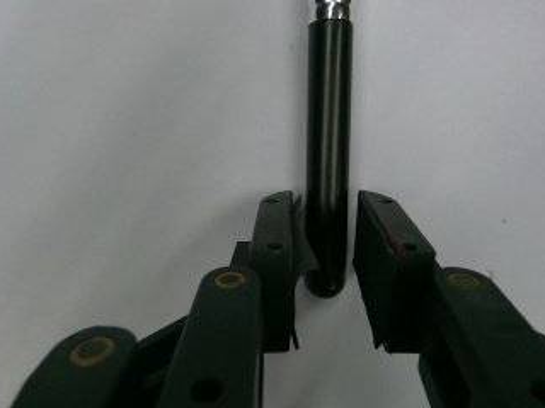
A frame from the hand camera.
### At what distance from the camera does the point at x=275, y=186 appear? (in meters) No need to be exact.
0.11 m

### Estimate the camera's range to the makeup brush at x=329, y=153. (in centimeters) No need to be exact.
9 cm

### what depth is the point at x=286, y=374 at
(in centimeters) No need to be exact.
11 cm

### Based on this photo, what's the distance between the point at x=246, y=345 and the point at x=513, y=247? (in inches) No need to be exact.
4 in

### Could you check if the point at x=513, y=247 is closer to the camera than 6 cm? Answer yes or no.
no

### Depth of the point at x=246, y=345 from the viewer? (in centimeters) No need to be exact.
5 cm

